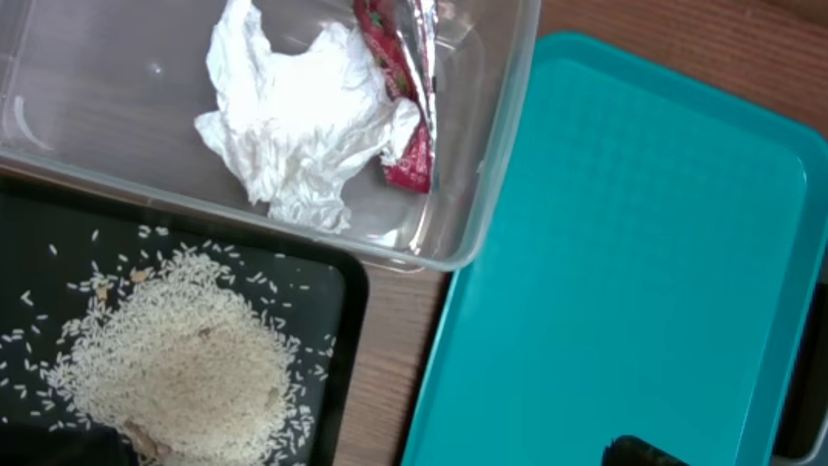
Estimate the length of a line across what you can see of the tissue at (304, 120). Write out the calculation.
Real span ≈ 12.6 cm
Endpoints: (217, 98), (407, 147)
Apparent span = √((407 - 217)² + (147 - 98)²) = 196 px
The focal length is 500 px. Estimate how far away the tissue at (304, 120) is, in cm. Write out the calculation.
Depth = focal length · real span / apparent span = 500 · 12.6 / 196 = 32.1 cm
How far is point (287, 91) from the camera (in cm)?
32.2
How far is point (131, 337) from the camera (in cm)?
33.9
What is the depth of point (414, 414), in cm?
36.2
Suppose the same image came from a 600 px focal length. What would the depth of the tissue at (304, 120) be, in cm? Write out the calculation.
Depth = focal length · real span / apparent span = 600 · 12.6 / 196 = 38.6 cm
